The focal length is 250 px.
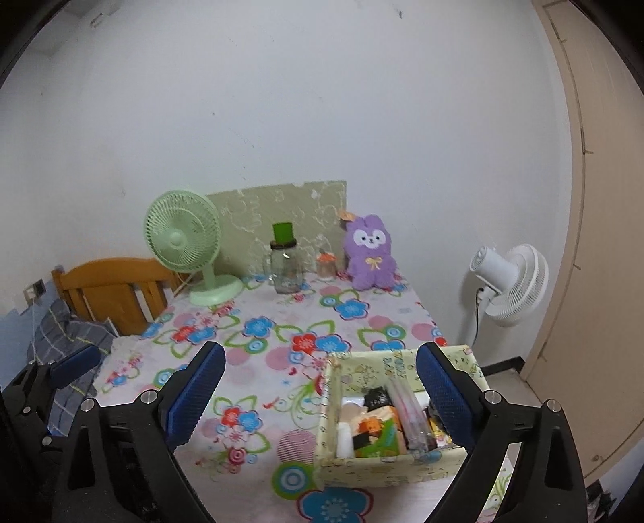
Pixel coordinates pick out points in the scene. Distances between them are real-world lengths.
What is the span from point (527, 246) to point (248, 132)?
0.94 m

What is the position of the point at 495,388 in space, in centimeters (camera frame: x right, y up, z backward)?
(96.4, -61.8, -100.8)

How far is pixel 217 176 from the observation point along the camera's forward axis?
67.4 cm

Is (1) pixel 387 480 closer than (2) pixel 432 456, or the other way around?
(2) pixel 432 456

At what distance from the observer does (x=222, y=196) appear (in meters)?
0.70

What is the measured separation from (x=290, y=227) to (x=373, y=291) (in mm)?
275

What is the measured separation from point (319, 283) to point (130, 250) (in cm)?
74.2

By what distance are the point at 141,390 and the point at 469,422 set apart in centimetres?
51.4

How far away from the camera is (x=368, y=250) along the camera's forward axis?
65.5cm

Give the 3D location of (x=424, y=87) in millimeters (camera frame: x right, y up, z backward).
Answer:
(325, 588, -553)

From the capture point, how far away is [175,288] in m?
0.78

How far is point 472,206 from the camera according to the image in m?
0.71

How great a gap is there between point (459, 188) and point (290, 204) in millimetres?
556

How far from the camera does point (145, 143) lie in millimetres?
600

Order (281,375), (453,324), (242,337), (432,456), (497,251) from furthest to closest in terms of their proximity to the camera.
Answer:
(453,324) → (497,251) → (242,337) → (281,375) → (432,456)

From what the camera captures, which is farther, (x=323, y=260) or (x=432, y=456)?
(x=323, y=260)

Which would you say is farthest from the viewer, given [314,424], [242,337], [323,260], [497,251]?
[497,251]

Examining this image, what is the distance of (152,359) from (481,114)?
118.3 cm

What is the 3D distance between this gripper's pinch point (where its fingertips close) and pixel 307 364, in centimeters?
32.2

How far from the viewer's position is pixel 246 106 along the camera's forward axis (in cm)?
58.7

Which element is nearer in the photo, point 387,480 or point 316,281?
point 387,480

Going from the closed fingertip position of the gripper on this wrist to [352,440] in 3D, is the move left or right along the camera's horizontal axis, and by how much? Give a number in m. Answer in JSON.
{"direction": "right", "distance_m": 0.037}

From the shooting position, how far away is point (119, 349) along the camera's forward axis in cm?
59.1

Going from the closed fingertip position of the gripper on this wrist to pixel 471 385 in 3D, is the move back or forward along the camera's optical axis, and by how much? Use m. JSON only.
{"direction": "back", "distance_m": 0.055}

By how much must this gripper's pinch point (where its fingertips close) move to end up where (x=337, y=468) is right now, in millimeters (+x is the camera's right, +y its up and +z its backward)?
(14, -131, -39)

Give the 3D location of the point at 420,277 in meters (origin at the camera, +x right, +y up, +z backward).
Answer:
(0.350, -0.006, -0.819)

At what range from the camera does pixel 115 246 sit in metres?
0.74
